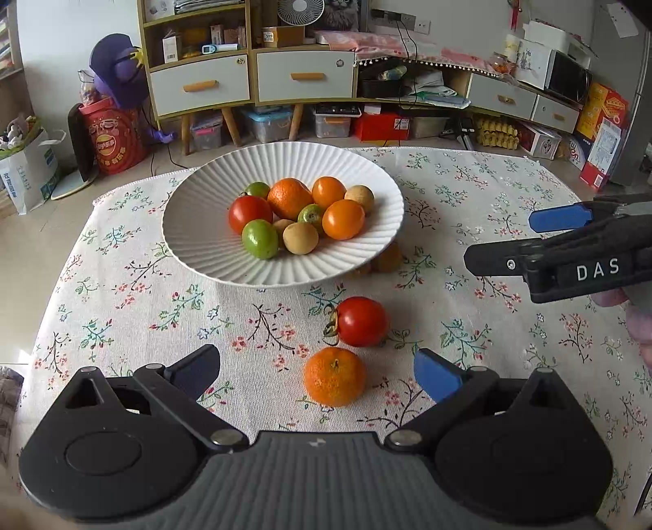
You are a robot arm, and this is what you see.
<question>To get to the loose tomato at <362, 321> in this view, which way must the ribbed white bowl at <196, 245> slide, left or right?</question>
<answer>Right</answer>
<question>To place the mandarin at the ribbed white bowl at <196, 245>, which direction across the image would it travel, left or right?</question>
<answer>Left</answer>
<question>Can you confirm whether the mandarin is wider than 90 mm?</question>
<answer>No</answer>
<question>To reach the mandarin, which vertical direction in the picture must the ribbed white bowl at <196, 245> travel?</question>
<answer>Down</answer>
